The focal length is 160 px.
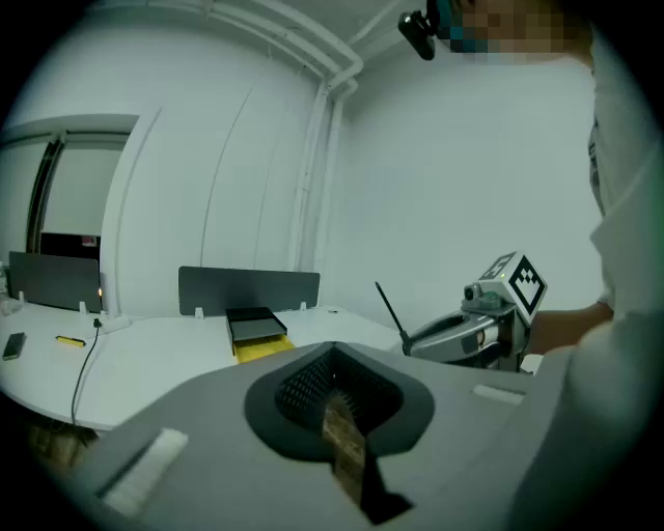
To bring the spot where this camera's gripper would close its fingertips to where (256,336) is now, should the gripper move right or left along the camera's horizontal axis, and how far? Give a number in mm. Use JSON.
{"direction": "left", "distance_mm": 271}

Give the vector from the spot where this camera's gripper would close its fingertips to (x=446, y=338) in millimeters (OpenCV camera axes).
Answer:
(110, 23, 23)

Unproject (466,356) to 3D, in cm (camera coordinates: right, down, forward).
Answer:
(13.9, 9.6, 12.0)

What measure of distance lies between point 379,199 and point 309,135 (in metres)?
0.718

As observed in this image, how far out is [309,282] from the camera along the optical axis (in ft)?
3.338

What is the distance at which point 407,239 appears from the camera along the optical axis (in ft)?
2.880

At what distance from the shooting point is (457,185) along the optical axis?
683 millimetres

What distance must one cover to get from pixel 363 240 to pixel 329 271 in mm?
351

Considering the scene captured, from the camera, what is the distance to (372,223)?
1.043 meters

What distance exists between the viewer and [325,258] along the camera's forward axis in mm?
1159

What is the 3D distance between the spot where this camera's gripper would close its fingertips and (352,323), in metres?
0.849

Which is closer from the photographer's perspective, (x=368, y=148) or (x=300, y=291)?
(x=300, y=291)

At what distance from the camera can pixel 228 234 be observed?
77.7cm

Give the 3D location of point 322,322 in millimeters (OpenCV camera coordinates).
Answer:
(-60, 325, 856)

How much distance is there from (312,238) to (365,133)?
106.7 centimetres

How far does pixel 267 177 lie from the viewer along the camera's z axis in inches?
34.51

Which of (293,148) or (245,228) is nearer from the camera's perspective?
(245,228)

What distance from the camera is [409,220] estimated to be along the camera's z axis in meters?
0.875

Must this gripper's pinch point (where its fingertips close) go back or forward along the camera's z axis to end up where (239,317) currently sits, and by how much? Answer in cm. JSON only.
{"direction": "forward", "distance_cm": 46.0}

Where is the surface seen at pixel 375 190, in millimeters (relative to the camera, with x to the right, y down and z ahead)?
(305, -538, 1045)

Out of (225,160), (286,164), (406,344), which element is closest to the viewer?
(406,344)

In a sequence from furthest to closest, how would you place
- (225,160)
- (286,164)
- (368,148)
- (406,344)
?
(368,148)
(286,164)
(225,160)
(406,344)

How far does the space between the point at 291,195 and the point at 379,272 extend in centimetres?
78.6

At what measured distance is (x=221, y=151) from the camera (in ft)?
2.197

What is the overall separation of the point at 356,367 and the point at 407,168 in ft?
3.854

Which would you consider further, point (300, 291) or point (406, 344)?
point (300, 291)

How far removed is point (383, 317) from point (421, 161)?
3.413 feet
